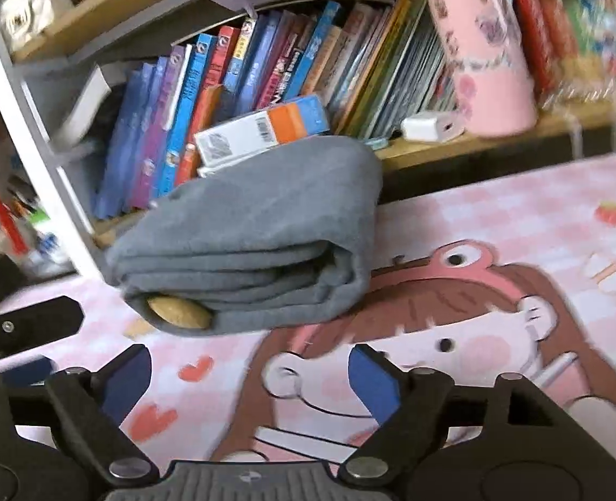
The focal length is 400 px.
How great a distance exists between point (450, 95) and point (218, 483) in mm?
466

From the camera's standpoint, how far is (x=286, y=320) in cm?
26.8

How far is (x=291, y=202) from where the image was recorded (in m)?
0.269

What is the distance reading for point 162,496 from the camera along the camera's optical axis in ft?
0.156

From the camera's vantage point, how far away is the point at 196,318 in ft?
0.905

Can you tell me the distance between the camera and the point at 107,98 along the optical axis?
45.8cm

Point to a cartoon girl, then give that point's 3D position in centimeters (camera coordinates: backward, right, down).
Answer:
(450,327), at (-21.8, 8.2, 4.3)

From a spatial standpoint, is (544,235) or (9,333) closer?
(9,333)

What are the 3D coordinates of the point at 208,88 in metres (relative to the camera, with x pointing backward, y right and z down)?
(-0.448, -0.115, -0.196)

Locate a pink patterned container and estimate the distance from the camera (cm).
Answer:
(485, 58), 32.7 cm

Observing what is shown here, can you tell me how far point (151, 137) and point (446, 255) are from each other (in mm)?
413

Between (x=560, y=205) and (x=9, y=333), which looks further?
(x=560, y=205)

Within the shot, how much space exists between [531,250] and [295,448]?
205 mm

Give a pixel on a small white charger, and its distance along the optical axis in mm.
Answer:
[428, 126], 392 mm

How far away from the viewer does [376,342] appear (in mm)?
228

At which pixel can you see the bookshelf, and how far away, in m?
(315, 74), 0.440 m

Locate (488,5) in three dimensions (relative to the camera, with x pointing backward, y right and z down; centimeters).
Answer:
(-30.1, 18.1, -22.8)

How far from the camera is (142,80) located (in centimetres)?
47.2

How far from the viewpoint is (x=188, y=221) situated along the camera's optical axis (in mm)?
289

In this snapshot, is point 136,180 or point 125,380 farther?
point 136,180

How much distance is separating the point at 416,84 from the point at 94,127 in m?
0.421
